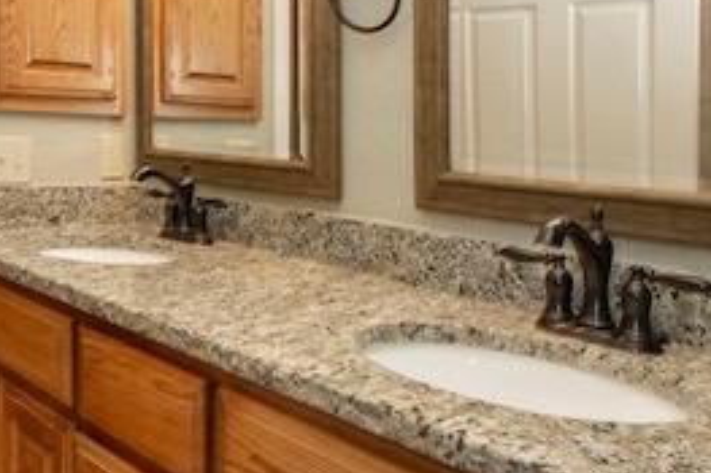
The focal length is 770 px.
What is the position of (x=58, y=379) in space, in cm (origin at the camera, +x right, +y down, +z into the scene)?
(-51, 24, 128)

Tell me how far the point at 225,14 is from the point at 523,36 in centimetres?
75

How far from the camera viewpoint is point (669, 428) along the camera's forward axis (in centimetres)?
83

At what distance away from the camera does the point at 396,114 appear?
57.4 inches

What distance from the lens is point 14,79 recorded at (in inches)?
66.2

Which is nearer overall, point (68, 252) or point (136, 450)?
point (136, 450)

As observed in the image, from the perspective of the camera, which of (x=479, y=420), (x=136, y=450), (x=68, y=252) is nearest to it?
(x=479, y=420)

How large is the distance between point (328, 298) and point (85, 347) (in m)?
0.40

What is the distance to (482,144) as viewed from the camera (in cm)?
135

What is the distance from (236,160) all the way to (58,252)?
1.46 ft

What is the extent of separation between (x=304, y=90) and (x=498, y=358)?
688 millimetres

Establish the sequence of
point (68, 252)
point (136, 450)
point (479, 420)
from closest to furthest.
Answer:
1. point (479, 420)
2. point (136, 450)
3. point (68, 252)

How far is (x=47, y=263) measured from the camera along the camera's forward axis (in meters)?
1.37

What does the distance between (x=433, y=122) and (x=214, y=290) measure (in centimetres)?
48

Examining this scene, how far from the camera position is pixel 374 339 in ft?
3.67

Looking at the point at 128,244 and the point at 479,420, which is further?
the point at 128,244

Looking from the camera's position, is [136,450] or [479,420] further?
[136,450]

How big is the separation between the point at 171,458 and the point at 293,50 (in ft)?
2.88

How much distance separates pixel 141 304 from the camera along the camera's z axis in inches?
44.2

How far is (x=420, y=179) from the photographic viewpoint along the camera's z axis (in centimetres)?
141

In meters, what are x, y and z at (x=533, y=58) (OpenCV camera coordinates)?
(0.27, -0.29, 1.28)

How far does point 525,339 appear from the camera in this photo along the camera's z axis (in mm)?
1151

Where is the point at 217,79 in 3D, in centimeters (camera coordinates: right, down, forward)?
(-33, -37, 178)
